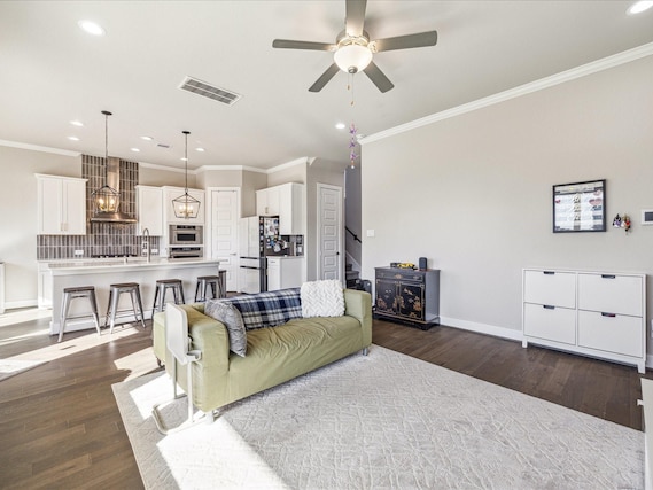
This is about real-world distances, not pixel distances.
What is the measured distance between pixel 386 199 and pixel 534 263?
7.66ft

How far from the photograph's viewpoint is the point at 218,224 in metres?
7.13

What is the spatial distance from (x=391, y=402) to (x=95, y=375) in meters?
2.69

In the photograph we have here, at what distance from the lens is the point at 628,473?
1.64 metres

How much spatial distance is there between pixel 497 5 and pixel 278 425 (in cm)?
350

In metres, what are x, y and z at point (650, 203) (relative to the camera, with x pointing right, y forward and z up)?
(3.09, 2.92, 0.40)

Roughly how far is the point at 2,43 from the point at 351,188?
7067 mm

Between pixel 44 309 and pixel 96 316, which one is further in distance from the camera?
pixel 44 309

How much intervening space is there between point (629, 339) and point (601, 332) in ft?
0.63

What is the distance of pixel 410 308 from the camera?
430 centimetres

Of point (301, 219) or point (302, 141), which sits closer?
point (302, 141)

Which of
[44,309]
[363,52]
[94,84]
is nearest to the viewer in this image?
[363,52]

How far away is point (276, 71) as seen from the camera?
320cm

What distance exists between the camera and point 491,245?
3931 mm

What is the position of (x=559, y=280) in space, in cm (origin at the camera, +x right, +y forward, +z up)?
(247, 322, -38)

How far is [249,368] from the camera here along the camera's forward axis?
221 centimetres

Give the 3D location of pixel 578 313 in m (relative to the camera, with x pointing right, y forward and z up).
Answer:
(2.60, 3.14, -0.71)

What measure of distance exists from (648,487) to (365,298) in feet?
7.22

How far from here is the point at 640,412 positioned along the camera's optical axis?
221 centimetres

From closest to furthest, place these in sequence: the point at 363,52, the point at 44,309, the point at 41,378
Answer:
the point at 363,52 → the point at 41,378 → the point at 44,309

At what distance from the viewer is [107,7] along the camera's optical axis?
226 cm

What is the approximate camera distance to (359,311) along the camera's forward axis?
3122 millimetres
